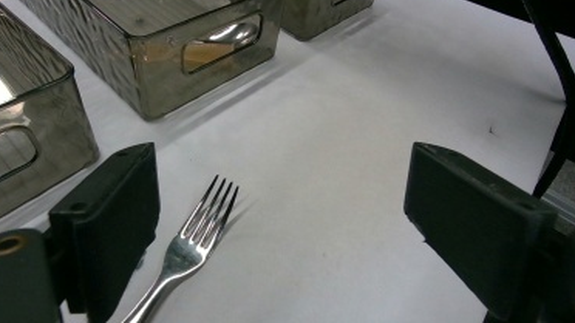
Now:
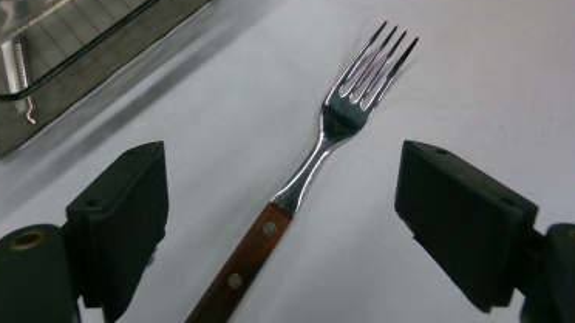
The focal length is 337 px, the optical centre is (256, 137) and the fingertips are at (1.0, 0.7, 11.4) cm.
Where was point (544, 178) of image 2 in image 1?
[365, 297]
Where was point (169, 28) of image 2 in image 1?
[45, 188]
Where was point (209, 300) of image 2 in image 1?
out of view
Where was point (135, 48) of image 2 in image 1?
[9, 205]
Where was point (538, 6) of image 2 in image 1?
[344, 162]
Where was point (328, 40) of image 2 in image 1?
[179, 193]
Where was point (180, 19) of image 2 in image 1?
[57, 181]
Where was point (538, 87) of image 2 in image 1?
[351, 220]
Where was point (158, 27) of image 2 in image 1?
[35, 186]
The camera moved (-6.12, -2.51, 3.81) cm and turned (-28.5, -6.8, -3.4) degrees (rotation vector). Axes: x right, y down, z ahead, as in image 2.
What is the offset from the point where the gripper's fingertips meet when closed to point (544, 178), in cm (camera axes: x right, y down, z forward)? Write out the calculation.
Match in image 1: (365, 297)
Lens distortion: small
Corrected for the turn = (365, 297) rotated by (28.5, 6.8, 3.4) degrees = (393, 128)
Disparity in x = 393 - 544 = -151 px
Pixels from centre = 393 - 256 = 137 px
Depth = (focal length * move right - pixels from centre * move ahead) / disparity = (337 * (-6.12) - 137 * 3.81) / (-151) = (-2062.44 - 521.97) / (-151) = -2584.41 / (-151) = 17.1 cm
Right of the camera ≈ 14.8 cm
Down from the camera ≈ 2.1 cm
From the fingertips = (right, down, depth) - fingertips = (14.8, 2.1, 17.1) - (1.0, 0.7, 11.4) = (13.8, 1.4, 5.7) cm
If I closed now, would that point be between the fingertips? no
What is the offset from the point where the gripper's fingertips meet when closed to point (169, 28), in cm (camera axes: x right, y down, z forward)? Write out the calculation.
Match in image 1: (45, 188)
Lens distortion: small
Corrected for the turn = (45, 188) rotated by (28.5, 6.8, 3.4) degrees = (90, 5)
Disparity in x = 90 - 169 = -79 px
Pixels from centre = 90 - 256 = -166 px
Depth = (focal length * move right - pixels from centre * move ahead) / disparity = (337 * (-6.12) - (-166) * 3.81) / (-79) = (-2062.44 - (-632.46)) / (-79) = -1429.98 / (-79) = 18.1 cm
Right of the camera = (x - centre x) * depth / focal length = (169 - 256) * 18.1 / 337 = -4.7 cm
Down from the camera = (y - centre y) * depth / focal length = (28 - 137) * 18.1 / 337 = -5.9 cm
From the fingertips = (right, down, depth) - fingertips = (-4.7, -5.9, 18.1) - (1.0, 0.7, 11.4) = (-5.7, -6.6, 6.7) cm
If I closed now, would that point be between the fingertips? no
